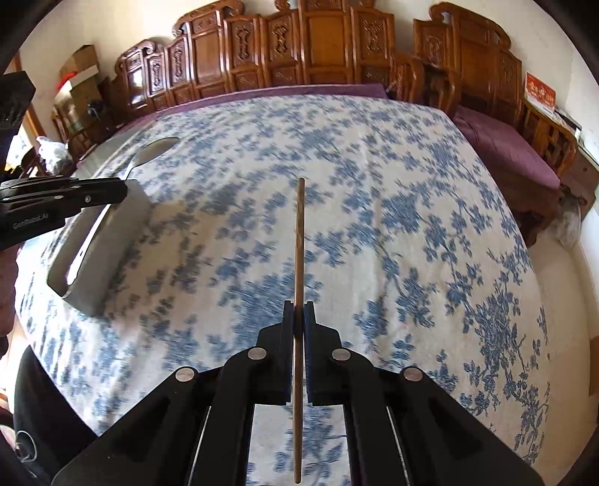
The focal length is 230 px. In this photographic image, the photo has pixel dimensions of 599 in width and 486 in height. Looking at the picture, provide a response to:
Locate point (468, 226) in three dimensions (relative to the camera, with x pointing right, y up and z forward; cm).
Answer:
(21.3, 3.2, 22.9)

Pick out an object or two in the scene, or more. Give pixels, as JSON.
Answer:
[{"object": "thin wooden chopstick", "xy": [298, 231]}]

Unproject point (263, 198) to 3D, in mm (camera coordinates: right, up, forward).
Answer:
(-44, 69, 286)

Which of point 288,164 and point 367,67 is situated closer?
point 288,164

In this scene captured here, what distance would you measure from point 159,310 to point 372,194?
0.28 meters

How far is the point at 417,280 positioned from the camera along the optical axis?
0.20 meters

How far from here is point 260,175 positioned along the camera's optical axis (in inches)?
12.47

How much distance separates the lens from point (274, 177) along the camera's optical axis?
31.0 cm

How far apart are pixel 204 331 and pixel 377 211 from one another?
22.5cm

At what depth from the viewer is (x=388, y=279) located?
205 mm

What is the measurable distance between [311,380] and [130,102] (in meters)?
2.14

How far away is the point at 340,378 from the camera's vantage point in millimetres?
71

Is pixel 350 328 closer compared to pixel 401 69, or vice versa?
pixel 350 328

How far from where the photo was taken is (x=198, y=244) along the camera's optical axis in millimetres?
252

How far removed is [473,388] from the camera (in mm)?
130

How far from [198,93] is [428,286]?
1.58m

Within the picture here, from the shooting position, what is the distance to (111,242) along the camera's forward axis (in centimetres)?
22.9

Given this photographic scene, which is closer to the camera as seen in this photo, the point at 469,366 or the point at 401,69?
the point at 469,366
